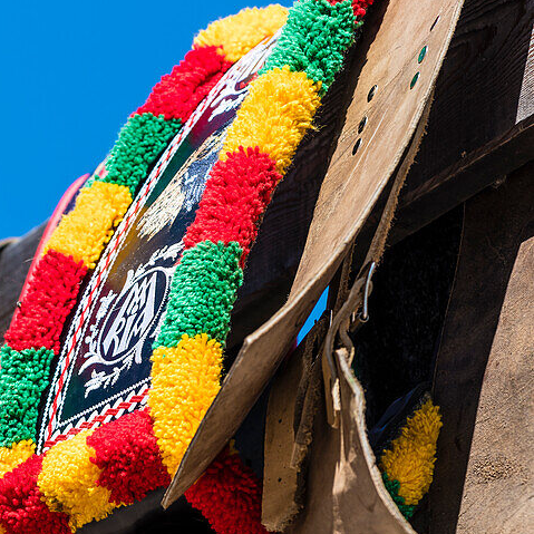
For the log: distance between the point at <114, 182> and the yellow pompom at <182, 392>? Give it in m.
0.354 m
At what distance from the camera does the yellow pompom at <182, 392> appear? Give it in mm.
1357 mm
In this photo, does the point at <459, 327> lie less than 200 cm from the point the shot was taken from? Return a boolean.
true
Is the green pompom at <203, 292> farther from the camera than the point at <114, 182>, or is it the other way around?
the point at <114, 182>
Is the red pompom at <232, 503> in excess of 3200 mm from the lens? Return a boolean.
false
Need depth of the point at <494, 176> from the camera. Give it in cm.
145.4 cm
